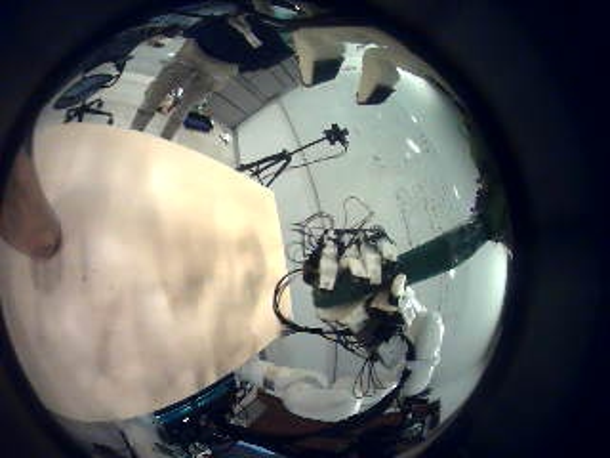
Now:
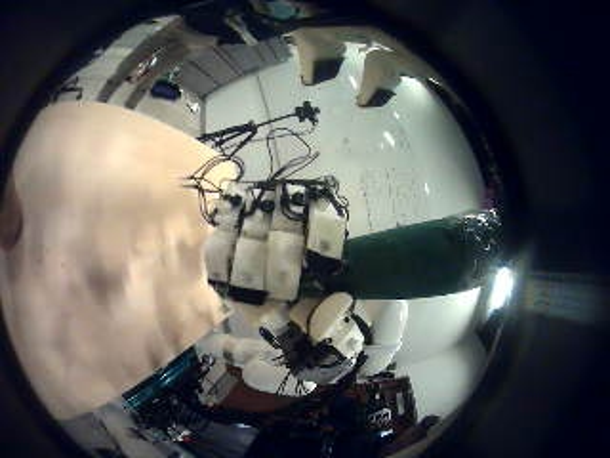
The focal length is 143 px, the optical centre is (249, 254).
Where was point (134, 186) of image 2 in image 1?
[187, 216]
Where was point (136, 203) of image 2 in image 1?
[189, 232]
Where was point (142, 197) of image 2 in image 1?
[194, 227]
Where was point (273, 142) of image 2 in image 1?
[307, 168]
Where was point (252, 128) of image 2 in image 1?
[286, 157]
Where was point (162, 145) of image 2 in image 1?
[210, 179]
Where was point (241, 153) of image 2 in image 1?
[278, 181]
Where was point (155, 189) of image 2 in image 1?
[206, 220]
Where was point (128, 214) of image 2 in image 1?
[182, 242]
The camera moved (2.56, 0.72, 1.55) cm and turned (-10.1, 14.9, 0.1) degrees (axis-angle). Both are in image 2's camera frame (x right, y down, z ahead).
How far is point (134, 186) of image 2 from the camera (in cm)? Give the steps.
Same point in image 1: (187, 216)
Lens distortion: too large to triangulate
Depth by eye ≈ 24.7 cm
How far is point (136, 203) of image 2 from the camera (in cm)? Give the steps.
Same point in image 1: (189, 232)
Lens distortion: too large to triangulate
Depth by eye ≈ 25.4 cm
